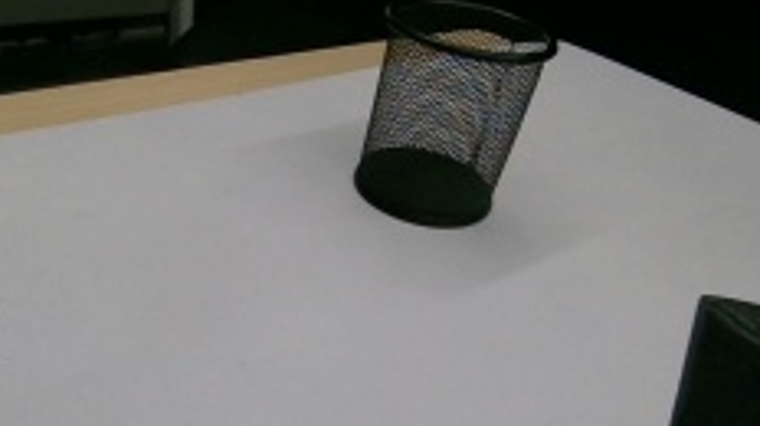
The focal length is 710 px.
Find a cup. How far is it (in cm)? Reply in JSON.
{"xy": [450, 99], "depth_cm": 35.4}
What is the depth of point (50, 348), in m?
0.29
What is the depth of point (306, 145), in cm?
45.6
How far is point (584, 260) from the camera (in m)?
0.39
